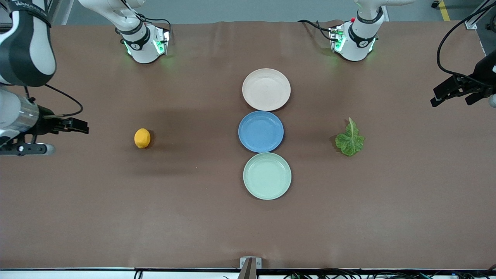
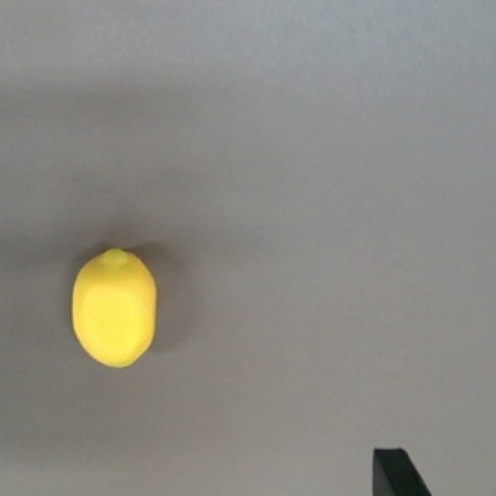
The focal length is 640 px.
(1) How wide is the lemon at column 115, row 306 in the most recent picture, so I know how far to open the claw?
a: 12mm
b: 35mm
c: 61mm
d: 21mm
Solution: c
